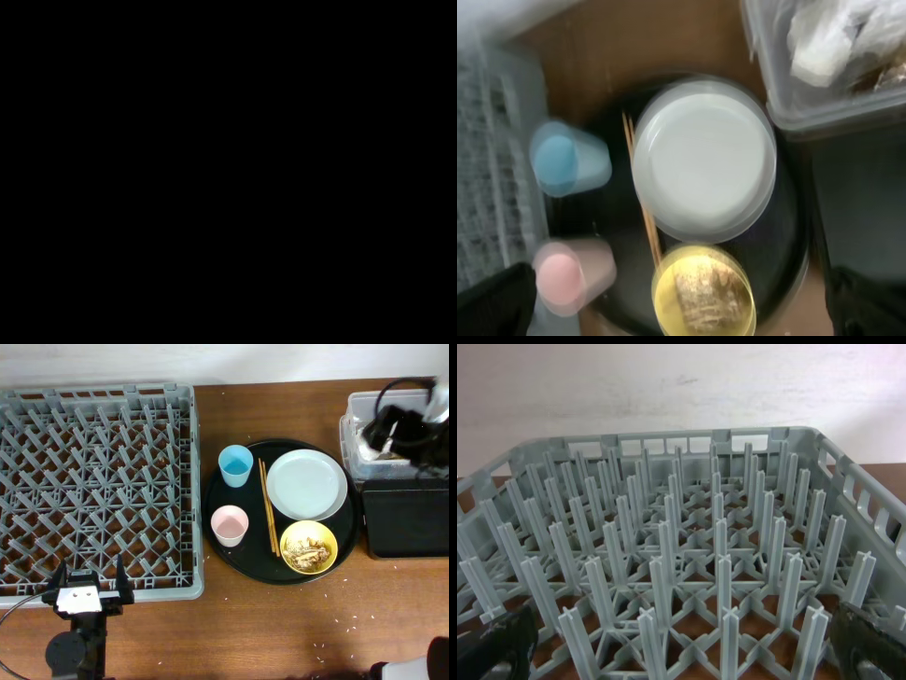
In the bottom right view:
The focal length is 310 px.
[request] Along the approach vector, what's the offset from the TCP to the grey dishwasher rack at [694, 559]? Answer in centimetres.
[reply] 21.4
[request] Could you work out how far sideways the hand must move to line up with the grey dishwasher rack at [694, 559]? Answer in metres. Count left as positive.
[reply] -0.010
